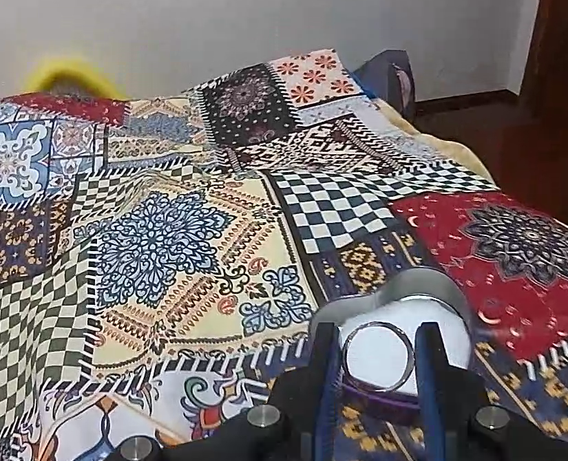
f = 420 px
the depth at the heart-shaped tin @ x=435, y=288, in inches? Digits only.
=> 10.0
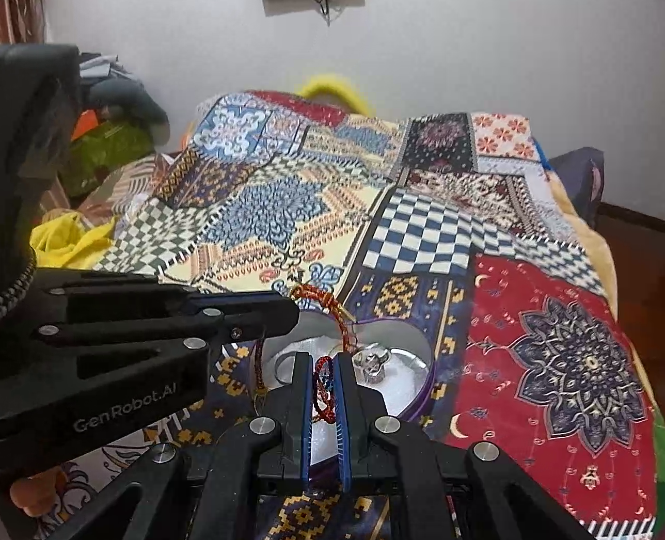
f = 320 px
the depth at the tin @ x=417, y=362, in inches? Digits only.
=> 6.0
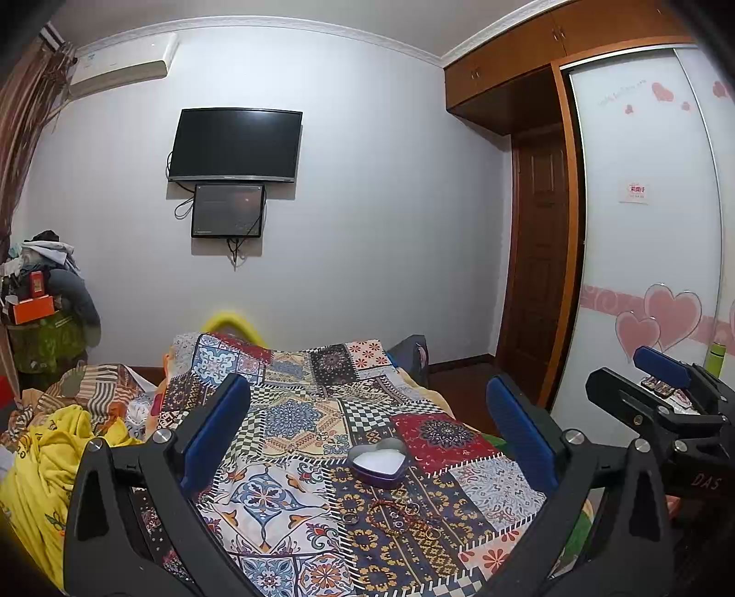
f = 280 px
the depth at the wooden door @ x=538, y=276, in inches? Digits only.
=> 72.6
